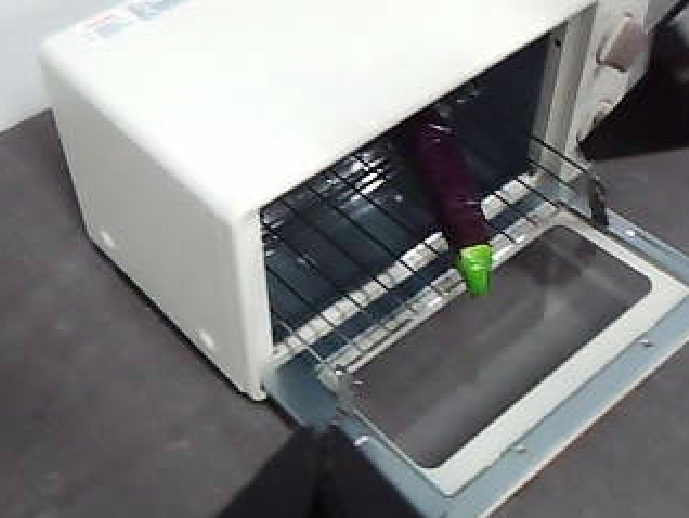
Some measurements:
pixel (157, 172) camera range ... 21.8 inches
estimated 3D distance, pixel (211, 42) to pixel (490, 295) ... 11.1 inches
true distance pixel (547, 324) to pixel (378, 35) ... 9.8 inches
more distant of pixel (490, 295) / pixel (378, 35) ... Pixel (490, 295)
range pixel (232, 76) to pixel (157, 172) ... 3.0 inches
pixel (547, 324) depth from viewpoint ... 28.2 inches
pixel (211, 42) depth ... 23.8 inches
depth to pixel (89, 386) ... 26.9 inches
